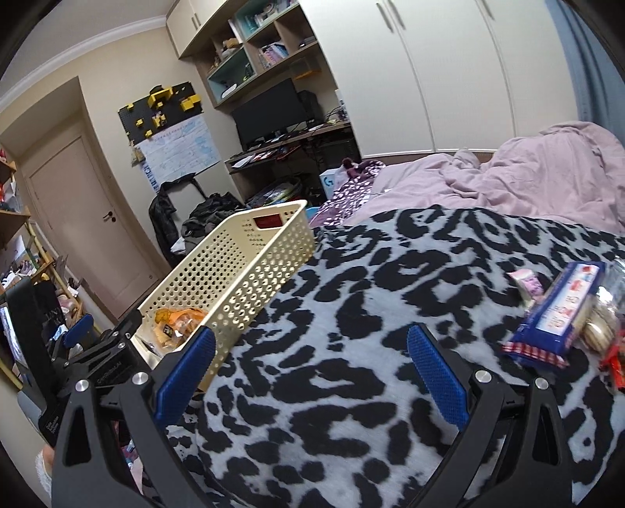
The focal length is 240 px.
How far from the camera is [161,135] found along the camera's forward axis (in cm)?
162.4

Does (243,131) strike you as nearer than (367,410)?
No

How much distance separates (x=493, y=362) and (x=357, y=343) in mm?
111

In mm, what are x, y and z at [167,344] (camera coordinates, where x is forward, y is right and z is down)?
(251, -183, 110)

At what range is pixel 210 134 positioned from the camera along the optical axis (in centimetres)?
198.5

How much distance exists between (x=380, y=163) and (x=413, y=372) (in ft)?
4.223

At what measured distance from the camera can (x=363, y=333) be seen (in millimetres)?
189

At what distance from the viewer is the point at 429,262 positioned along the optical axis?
0.224 meters

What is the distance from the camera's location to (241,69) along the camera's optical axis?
1.630 m

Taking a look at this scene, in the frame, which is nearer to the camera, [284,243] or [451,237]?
[451,237]

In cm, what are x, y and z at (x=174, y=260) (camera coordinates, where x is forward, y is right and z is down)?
(164.7, -106.6, 1.9)

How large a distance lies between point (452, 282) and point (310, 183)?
6.803ft

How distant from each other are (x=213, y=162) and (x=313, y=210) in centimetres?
124.1

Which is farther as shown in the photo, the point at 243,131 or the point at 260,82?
the point at 243,131

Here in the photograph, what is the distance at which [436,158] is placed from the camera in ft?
2.806

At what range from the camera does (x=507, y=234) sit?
200mm

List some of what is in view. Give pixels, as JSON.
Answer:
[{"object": "small pink packet", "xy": [526, 282]}, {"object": "red wrapper", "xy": [613, 362]}, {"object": "blue biscuit pack", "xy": [559, 317]}]

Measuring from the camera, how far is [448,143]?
0.953 meters
